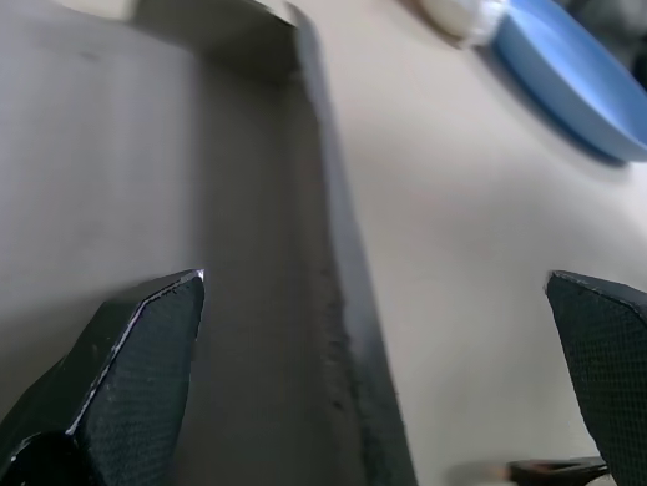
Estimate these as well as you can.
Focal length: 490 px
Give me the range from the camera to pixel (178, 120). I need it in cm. 13.0
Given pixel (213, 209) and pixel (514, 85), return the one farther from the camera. pixel (514, 85)
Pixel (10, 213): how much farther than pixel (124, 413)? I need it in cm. 3.1
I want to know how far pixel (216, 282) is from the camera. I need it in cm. 10.7
